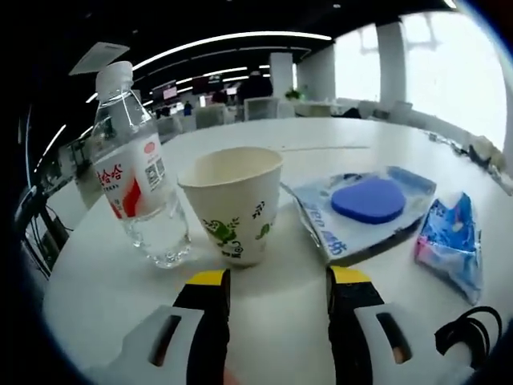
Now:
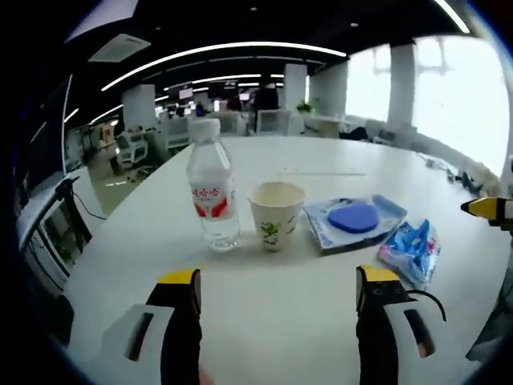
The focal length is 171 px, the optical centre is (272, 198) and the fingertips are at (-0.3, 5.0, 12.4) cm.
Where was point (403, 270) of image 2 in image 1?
[453, 275]
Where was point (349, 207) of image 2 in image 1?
[360, 184]
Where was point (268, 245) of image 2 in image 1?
[230, 258]
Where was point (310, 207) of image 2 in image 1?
[303, 189]
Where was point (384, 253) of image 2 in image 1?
[425, 251]
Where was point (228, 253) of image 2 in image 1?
[177, 270]
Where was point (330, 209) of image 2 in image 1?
[333, 190]
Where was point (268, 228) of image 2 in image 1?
[219, 231]
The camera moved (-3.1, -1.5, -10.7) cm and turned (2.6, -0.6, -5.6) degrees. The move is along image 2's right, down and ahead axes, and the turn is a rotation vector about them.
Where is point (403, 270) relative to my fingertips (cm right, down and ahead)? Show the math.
Same point in image 1: (453, 275)
Lens distortion: too large to triangulate
Depth ≈ 17.0 cm
Right of the camera ≈ 18.2 cm
Down from the camera ≈ 10.1 cm
Offset = (right, down, depth) − fingertips = (18.2, 10.1, 17.0) − (-0.3, 5.0, 12.4) = (18.5, 5.1, 4.6) cm
Between the fingers? no
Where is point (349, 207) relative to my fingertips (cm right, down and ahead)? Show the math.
Same point in image 1: (360, 184)
Lens distortion: small
With the camera's turn undone = (360, 184) rotated by (-2.6, 0.6, 5.6) degrees = (363, 200)
Shift in x = 363 − 349 = 14 px
Pixels from centre = 363 − 272 = 91 px
Depth = (focal length × move right − pixels from centre × move ahead) ÷ shift = (171 × (-3.1) − 91 × (-10.7)) ÷ 14 = (-530.1 − (-973.7)) ÷ 14 = 443.6 ÷ 14 = 31.7 cm
Right of the camera ≈ 15.4 cm
Down from the camera ≈ 1.9 cm
Offset = (right, down, depth) − fingertips = (15.4, 1.9, 31.7) − (-0.3, 5.0, 12.4) = (15.7, -3.1, 19.3) cm
Between the fingers? no
